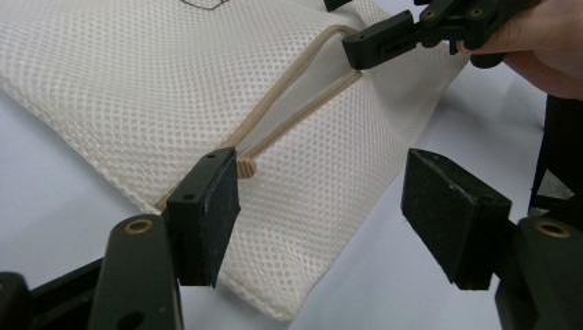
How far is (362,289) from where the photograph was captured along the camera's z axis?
17.1 cm

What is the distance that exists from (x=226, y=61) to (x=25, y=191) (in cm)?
12.0

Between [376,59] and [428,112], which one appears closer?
[376,59]

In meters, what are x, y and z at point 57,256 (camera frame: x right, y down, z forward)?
(-0.104, 0.041, 0.132)

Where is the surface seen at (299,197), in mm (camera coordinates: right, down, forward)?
(4, 17, 163)

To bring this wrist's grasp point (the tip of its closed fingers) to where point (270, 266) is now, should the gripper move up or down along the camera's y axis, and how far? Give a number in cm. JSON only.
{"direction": "down", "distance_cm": 4.8}

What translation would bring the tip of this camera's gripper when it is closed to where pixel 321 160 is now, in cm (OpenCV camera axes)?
(0.7, -0.5, 5.9)

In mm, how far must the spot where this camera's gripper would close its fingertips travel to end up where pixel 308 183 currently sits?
55

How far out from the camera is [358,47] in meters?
0.188

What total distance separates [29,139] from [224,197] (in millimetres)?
127

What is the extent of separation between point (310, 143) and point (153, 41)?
12.1 centimetres

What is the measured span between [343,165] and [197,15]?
148 mm

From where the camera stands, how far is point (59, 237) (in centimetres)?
13.5

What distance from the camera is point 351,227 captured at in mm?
179

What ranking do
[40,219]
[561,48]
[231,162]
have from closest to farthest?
1. [231,162]
2. [40,219]
3. [561,48]

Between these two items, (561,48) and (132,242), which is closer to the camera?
(132,242)

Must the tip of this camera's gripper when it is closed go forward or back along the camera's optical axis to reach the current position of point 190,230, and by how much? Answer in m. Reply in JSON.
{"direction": "back", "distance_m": 0.042}

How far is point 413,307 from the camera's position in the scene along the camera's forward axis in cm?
17.7

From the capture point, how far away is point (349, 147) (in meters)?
0.183

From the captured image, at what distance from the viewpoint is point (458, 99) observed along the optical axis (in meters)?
0.281

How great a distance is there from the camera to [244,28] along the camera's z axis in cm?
20.0

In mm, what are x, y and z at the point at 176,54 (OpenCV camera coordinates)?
(-73, -70, 187)

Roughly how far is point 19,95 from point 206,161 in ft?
0.412

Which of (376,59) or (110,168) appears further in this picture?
(376,59)

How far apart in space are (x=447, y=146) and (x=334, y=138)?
12.7cm

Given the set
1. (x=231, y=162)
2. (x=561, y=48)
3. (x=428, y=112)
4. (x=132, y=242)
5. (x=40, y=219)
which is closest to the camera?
(x=132, y=242)

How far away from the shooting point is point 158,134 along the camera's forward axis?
0.151m
